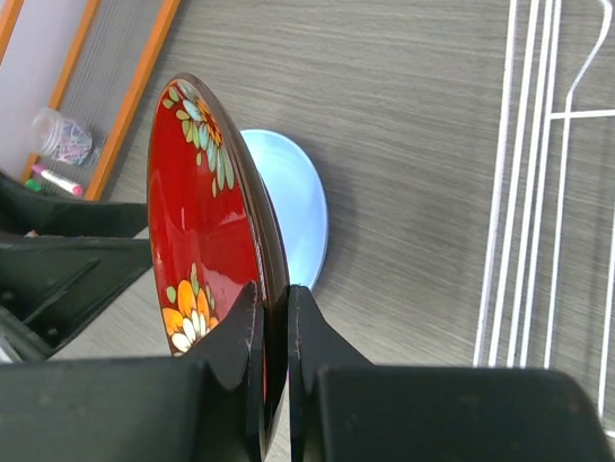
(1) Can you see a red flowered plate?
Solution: Yep.
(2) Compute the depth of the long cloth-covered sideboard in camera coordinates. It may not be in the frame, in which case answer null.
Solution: null
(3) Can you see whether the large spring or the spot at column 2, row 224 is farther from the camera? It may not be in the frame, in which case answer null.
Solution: null
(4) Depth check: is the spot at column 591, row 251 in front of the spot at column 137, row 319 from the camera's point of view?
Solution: Yep.
